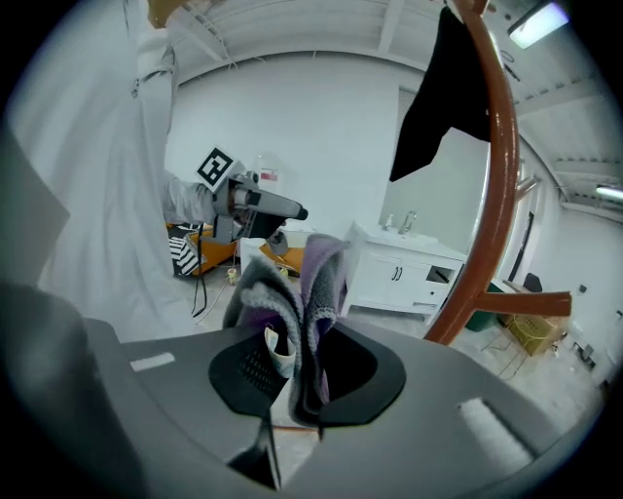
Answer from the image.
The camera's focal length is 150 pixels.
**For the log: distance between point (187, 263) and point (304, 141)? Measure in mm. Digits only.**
1622

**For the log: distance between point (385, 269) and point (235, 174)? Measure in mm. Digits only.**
1151

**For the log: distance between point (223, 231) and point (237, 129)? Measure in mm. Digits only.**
1751

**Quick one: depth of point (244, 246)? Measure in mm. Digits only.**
1390

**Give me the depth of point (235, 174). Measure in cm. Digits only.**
20

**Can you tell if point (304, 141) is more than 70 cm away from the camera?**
yep

